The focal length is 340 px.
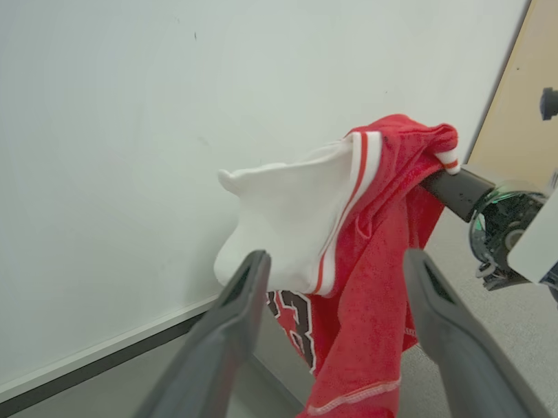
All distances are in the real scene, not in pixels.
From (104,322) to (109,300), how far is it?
4.6 cm

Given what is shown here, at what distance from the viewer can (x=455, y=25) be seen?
1.00m

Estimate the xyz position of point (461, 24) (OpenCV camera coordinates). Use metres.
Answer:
(0.582, -0.597, 1.029)

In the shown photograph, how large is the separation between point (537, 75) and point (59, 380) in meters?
1.72

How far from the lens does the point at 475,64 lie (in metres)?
1.22

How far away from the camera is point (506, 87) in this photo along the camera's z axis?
4.240ft

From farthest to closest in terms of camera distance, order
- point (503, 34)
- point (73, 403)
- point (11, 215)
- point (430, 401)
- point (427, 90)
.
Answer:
point (503, 34)
point (427, 90)
point (73, 403)
point (11, 215)
point (430, 401)

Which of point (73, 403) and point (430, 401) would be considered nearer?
point (430, 401)

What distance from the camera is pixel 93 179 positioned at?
521 mm

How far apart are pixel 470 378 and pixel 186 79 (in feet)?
1.89

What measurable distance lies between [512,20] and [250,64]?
1357mm

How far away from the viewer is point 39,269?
1.695 feet

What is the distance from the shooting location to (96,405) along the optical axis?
62.0 cm

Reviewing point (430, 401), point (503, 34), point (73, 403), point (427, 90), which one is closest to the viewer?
point (430, 401)

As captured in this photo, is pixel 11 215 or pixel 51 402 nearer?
pixel 11 215

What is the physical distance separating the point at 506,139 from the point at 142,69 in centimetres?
141.8

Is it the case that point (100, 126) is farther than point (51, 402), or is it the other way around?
point (51, 402)

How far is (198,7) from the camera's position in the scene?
0.52 meters

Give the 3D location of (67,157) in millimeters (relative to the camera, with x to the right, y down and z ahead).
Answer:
(-279, -68, 489)

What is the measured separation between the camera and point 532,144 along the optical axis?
1.25m

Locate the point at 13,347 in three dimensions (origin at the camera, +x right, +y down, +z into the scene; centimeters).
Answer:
(-39.9, 20.9, 53.2)

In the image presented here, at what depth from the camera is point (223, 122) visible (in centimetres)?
62.5

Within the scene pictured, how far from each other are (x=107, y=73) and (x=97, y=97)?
3.5cm
